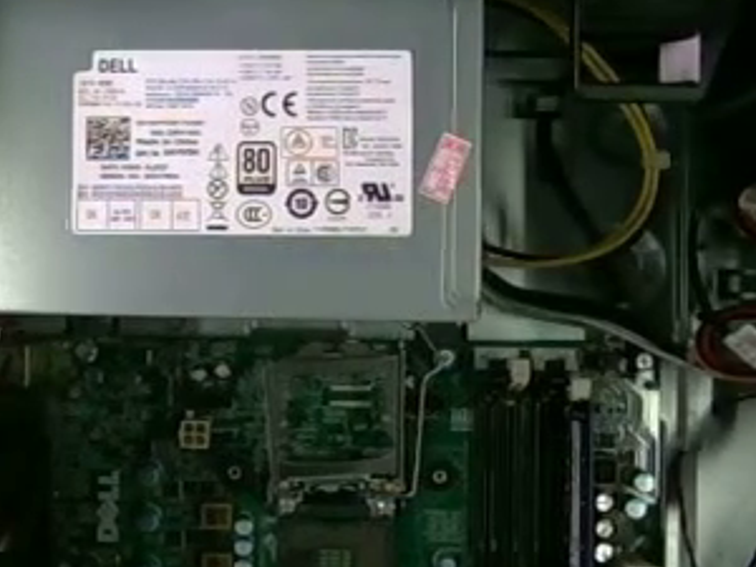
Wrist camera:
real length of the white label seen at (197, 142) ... 7.7 cm
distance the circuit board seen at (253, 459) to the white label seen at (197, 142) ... 16.9 cm
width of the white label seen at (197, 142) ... 4.2 cm
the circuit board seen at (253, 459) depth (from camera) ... 36.7 cm
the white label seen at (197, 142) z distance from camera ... 22.8 cm
